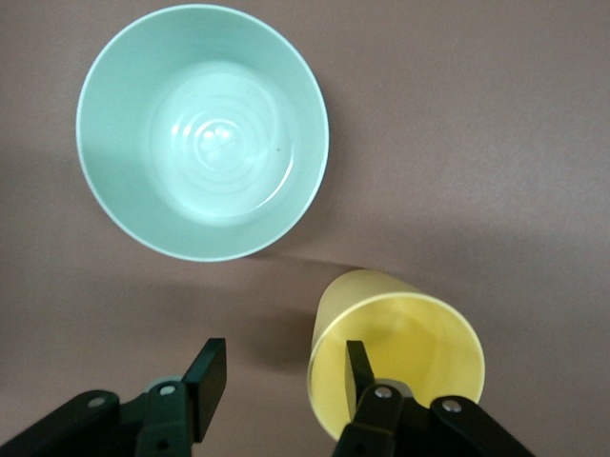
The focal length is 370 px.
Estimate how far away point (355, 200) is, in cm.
22.7
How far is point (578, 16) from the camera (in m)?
0.216
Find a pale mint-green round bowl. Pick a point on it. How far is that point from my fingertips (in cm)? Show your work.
Where the fingertips would meet: at (284, 372), depth ≈ 16.4 cm
Pale mint-green round bowl: at (202, 119), depth ≈ 21.6 cm
Forward = object depth − fingertip depth = 21.6 − 16.4 = 5.2 cm
Right of the fingertips ≈ -5.1 cm
Down from the fingertips ≈ -12.9 cm
Total distance = √(forward² + right² + down²) = √(5.2² + (-5.1)² + (-12.9)²) = 14.8 cm
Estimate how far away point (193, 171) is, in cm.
21.9
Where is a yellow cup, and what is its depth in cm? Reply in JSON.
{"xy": [422, 345], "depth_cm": 20.8}
